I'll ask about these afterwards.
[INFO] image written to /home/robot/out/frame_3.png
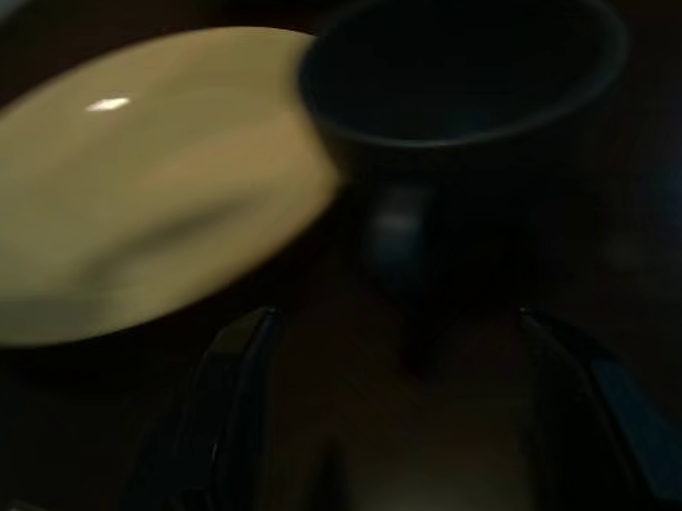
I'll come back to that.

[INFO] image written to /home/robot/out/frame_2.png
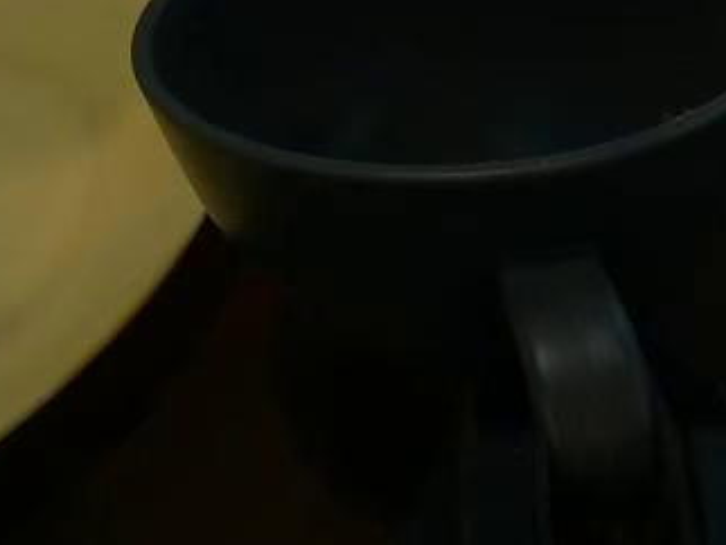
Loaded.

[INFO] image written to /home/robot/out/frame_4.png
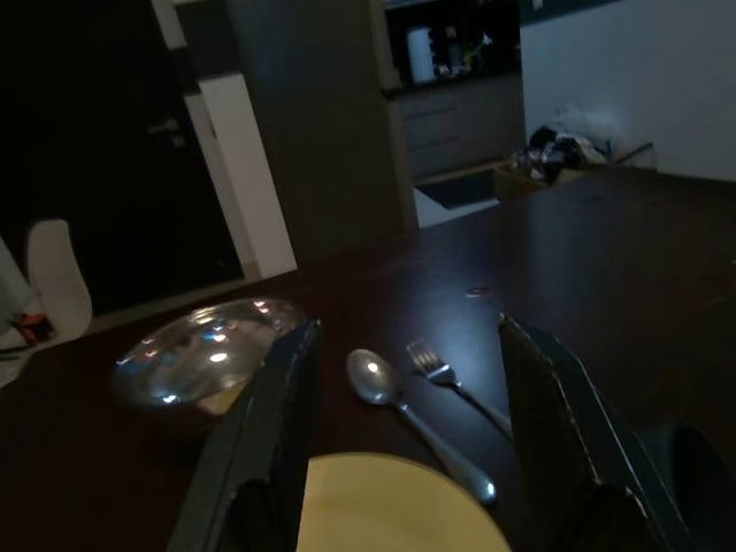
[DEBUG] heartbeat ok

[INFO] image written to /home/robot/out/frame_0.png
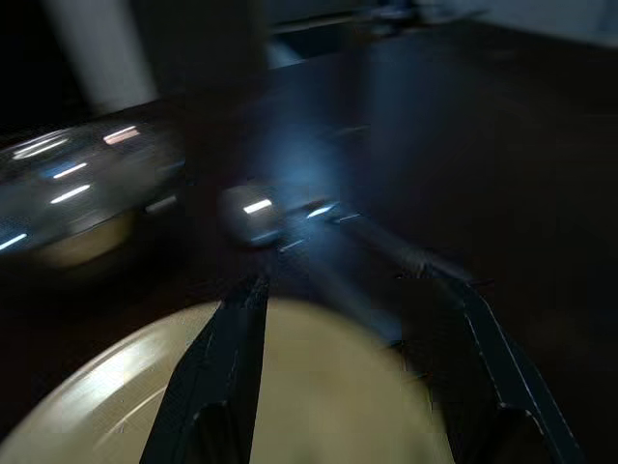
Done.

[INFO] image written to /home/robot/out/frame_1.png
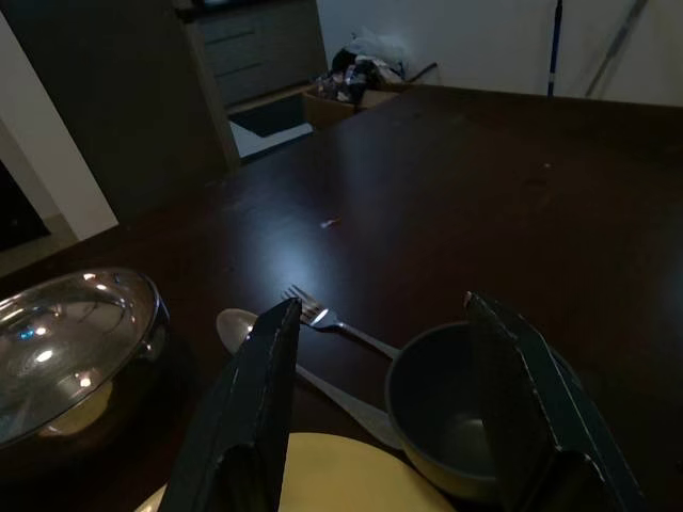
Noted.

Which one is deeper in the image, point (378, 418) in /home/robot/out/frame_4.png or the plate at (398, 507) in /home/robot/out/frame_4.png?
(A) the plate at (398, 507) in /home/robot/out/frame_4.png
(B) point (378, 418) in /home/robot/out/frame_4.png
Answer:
B
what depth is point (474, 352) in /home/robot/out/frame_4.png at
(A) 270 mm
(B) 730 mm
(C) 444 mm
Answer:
C
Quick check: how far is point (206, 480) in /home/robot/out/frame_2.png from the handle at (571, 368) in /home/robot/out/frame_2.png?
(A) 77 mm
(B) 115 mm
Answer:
A
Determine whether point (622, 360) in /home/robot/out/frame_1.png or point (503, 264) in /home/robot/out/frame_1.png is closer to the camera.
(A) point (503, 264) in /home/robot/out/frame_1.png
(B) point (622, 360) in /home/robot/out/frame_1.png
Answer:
B
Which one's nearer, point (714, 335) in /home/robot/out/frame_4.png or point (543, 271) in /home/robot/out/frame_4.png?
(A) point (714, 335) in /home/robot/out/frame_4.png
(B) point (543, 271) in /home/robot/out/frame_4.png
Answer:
A
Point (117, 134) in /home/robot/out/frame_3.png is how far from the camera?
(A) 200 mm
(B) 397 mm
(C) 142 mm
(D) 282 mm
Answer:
D
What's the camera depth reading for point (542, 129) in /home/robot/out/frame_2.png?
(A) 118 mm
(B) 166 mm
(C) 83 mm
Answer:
B
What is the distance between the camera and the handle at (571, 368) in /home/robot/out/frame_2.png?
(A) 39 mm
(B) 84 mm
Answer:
B
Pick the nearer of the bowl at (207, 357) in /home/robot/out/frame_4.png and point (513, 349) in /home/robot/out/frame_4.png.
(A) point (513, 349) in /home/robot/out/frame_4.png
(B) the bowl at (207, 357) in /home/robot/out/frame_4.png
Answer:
A
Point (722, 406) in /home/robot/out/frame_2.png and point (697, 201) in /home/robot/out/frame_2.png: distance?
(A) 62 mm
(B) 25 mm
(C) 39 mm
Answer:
B
